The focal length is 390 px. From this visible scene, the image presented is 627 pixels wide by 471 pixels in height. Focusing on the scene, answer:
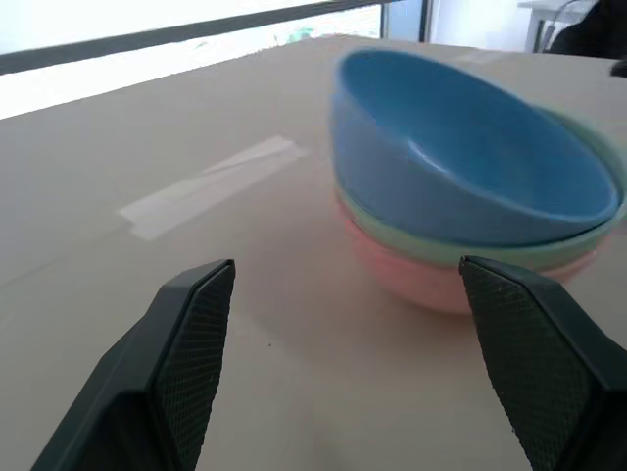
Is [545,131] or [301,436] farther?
[545,131]

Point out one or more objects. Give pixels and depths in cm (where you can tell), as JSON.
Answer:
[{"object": "pink bowl", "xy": [431, 285]}, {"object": "green bowl", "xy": [578, 239], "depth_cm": 14.5}]

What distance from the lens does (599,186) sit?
0.178 meters

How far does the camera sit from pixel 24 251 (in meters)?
0.274

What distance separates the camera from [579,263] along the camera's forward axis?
15.7cm

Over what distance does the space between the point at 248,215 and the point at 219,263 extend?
20.0cm

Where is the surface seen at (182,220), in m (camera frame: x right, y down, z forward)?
(-0.099, -0.013, 0.293)

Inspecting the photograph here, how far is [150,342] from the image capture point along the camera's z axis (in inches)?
2.50

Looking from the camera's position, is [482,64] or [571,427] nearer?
[571,427]

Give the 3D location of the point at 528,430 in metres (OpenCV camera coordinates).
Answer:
(0.040, 0.036, 0.071)

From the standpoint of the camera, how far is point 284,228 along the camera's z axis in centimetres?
27.3

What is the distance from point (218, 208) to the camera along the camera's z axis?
30.3 centimetres

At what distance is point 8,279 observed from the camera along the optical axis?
0.824 feet

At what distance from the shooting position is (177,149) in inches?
15.76

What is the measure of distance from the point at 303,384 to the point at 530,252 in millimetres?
109

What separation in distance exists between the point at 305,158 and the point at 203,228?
12.7cm

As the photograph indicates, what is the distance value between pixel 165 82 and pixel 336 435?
0.617 metres
